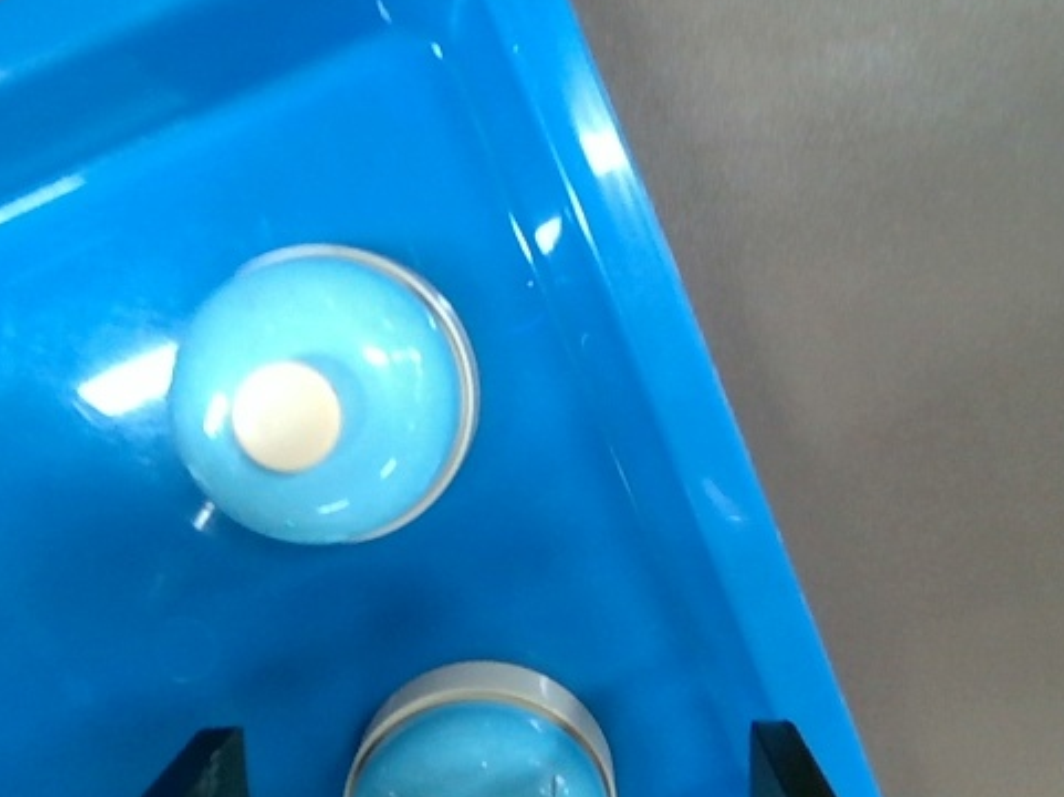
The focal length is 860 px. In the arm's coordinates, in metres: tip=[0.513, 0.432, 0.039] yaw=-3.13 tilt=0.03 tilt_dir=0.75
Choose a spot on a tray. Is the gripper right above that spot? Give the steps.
Tray: pixel (279, 69)
Spot straight below the gripper: (507, 679)
Error right in the picture ≈ -0.045 m
Error up in the picture ≈ 0.134 m
Picture right, in the arm's axes = (cos(yaw), sin(yaw)) = (cos(-3.13), sin(-3.13)) = (-1.000, -0.012)
Picture up, in the arm's axes = (-sin(yaw), cos(yaw)) = (0.012, -1.000)
Move = error right · picture right + error up · picture up = -0.045 · (-1.000, -0.012) + 0.134 · (0.012, -1.000) = (0.047, -0.133) m
Target = tip + move = (0.513, 0.432) + (0.047, -0.133) = (0.560, 0.299) m
Length of the move = √(0.047² + (-0.133)²) = 0.141 m
Lined up (within 0.02 m)? 0.141 ≥ 0.02, so no
